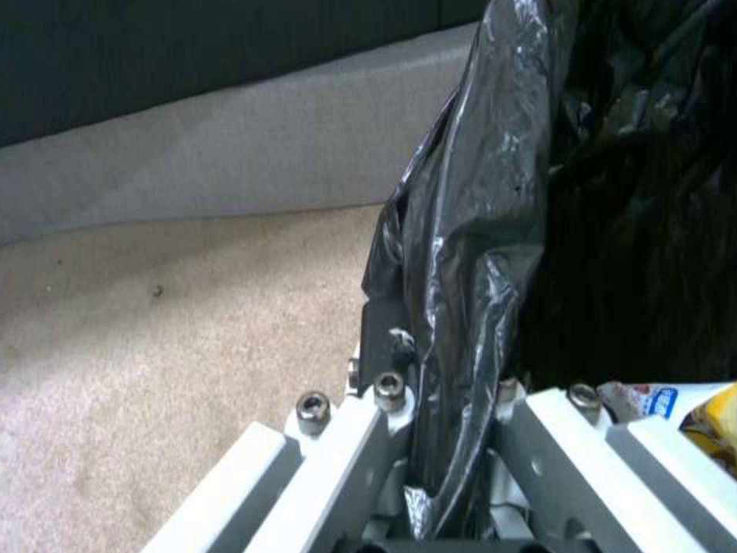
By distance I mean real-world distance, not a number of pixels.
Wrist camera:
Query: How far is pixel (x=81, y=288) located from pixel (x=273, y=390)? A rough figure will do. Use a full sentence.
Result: Measured in 3D, the distance from pixel (x=81, y=288) to pixel (x=273, y=390) is 36 cm.
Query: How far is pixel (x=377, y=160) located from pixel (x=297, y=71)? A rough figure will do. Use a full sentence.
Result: Measured in 3D, the distance from pixel (x=377, y=160) to pixel (x=297, y=71) is 15 cm.
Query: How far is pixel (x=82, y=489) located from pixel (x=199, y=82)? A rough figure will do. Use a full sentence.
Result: Measured in 3D, the distance from pixel (x=82, y=489) to pixel (x=199, y=82) is 38 cm.
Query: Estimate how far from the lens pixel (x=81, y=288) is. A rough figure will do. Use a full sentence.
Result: The distance from the camera to pixel (x=81, y=288) is 58 cm.
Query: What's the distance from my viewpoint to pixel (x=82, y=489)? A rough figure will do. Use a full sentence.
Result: Measured from the camera, pixel (x=82, y=489) is 42 cm away.
